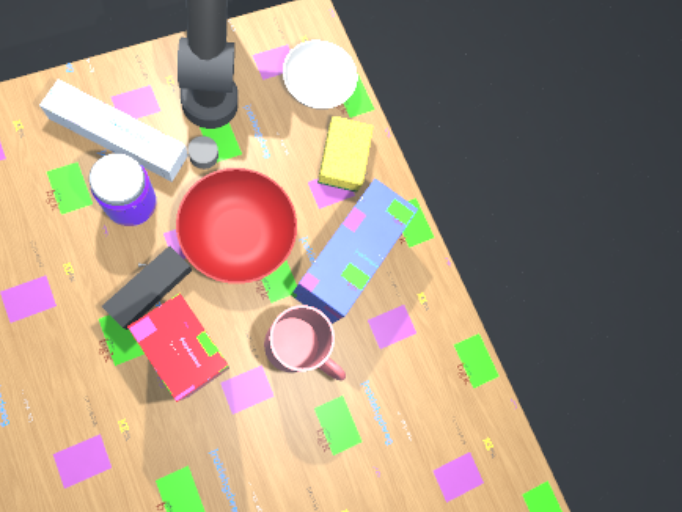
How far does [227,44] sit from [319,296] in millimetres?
333

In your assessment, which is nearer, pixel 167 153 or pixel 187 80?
pixel 187 80

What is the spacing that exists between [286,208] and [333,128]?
0.450 ft

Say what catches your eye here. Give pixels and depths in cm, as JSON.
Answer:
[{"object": "sponge", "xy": [344, 154], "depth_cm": 79.3}, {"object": "cylinder", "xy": [203, 153], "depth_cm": 76.8}, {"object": "box", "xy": [354, 252], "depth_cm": 69.7}]

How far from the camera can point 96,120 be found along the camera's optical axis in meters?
0.731

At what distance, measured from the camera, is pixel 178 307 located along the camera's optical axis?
23.03 inches

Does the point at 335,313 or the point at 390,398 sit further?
the point at 390,398

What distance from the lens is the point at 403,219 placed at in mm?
719

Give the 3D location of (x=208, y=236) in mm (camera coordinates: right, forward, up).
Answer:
(-182, 763, 27)

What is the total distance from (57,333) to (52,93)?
0.317m

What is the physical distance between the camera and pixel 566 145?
173.7cm

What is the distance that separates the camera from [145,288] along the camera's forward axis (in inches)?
27.66

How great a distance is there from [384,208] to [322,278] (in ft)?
0.401

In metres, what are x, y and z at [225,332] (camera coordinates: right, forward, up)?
(-0.154, 0.745, -0.101)

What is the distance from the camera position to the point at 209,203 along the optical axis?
0.767m

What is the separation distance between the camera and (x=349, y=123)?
80.5 cm

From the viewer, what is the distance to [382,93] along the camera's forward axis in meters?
1.659

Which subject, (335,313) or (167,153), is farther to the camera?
(167,153)
